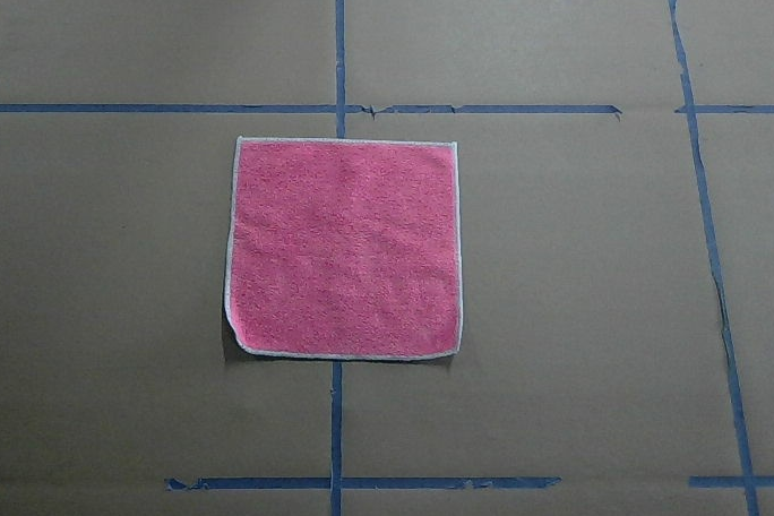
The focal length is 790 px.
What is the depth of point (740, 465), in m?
0.764
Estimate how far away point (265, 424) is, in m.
0.773
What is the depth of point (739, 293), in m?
0.825
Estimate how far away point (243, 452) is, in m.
0.763
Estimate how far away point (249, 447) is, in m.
0.764
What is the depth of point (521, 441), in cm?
76.8
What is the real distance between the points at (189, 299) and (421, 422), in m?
0.267
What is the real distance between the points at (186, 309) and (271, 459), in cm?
17.5
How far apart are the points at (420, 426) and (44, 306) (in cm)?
40.1
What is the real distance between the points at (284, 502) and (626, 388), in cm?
35.4
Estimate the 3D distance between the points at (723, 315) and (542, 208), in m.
0.213
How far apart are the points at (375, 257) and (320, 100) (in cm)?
19.7
